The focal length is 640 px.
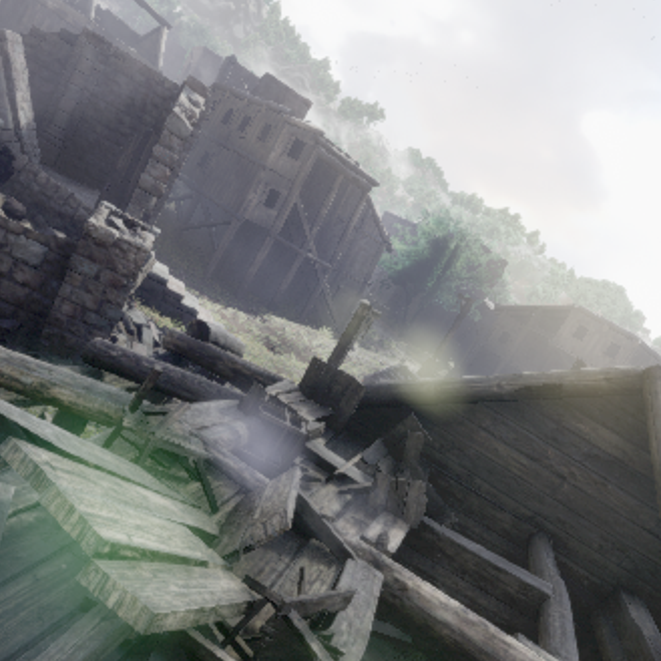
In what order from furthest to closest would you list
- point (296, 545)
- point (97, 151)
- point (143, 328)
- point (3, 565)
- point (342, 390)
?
point (97, 151)
point (143, 328)
point (342, 390)
point (296, 545)
point (3, 565)

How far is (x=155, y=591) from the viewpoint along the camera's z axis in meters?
2.71

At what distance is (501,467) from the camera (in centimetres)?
1028

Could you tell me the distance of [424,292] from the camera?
55566mm

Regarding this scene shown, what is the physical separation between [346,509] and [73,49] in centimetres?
2923

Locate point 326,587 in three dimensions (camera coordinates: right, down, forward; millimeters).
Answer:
(-26, 2241, 5353)

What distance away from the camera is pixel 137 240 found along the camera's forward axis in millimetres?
14198

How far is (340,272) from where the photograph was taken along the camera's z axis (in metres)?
42.3

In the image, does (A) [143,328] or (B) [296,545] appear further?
(A) [143,328]

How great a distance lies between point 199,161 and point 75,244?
85.0 feet

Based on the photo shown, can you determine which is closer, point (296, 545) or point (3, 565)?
point (3, 565)

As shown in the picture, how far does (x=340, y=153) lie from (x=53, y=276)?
24.2m

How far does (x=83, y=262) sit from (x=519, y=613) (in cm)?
1091

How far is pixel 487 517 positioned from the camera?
10.2 m

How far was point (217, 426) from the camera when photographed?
7.13 m

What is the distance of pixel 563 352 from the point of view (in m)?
42.9

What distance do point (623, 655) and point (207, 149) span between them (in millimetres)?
35179

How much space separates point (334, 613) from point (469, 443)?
6771mm

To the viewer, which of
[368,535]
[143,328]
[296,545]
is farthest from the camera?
[143,328]

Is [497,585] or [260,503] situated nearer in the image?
[260,503]

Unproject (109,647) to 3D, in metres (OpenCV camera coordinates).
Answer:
(-0.89, 1.29, 2.51)

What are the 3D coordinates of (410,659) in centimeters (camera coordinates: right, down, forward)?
(139, 566, 1038)

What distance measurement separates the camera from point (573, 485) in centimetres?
999
